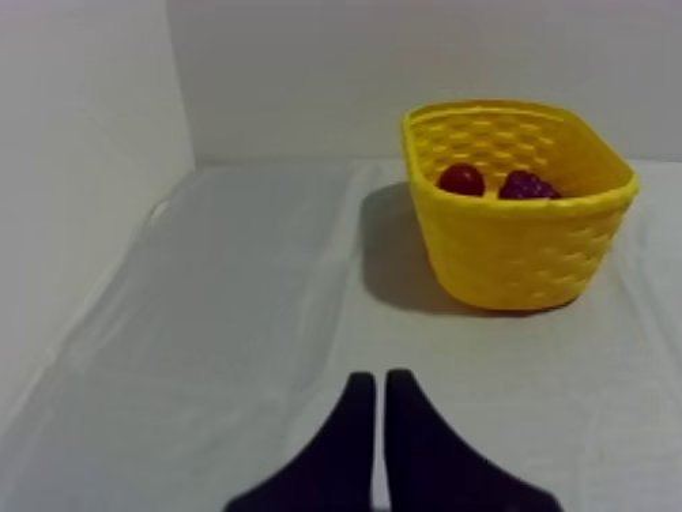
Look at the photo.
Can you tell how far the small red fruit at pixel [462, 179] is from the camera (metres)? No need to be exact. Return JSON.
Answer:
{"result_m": 0.53}
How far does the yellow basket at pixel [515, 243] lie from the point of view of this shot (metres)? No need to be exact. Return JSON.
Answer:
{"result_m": 0.37}
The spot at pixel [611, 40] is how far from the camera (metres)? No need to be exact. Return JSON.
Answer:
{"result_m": 0.57}
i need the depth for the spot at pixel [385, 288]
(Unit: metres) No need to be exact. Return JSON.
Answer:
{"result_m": 0.46}
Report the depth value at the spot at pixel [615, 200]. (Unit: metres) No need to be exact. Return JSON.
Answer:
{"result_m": 0.35}
